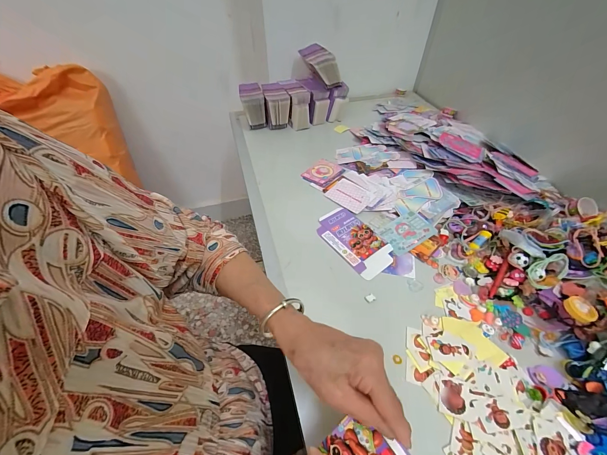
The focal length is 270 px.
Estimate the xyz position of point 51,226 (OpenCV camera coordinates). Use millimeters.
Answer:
(-146, -1, 154)

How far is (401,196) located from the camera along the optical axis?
0.534 meters

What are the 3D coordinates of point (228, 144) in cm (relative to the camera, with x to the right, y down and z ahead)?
(-36.8, -40.6, 130.5)

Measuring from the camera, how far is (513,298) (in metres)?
0.397

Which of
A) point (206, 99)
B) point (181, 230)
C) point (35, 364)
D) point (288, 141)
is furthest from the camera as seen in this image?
point (206, 99)

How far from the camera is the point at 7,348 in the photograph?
0.129m

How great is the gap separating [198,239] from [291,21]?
827 millimetres

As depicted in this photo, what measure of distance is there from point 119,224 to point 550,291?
0.516 metres

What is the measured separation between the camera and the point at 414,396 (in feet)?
1.048

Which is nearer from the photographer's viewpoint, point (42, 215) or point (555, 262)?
point (42, 215)

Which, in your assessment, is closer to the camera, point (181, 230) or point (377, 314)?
point (181, 230)

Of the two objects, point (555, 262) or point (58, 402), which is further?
point (555, 262)

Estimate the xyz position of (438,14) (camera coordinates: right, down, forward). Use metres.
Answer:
(0.433, -0.685, 0.858)

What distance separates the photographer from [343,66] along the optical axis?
112.5 centimetres

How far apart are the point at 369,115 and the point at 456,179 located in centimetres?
43.9

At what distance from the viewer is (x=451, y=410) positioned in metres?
0.306

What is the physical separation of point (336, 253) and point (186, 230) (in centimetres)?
25.2

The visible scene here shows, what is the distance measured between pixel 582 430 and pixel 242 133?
799 mm

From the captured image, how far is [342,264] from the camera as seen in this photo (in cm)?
44.6

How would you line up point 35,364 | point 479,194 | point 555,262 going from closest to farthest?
point 35,364, point 555,262, point 479,194

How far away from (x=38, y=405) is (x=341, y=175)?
1.834 feet

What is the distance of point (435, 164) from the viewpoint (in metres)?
0.558

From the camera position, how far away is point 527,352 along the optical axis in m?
0.353
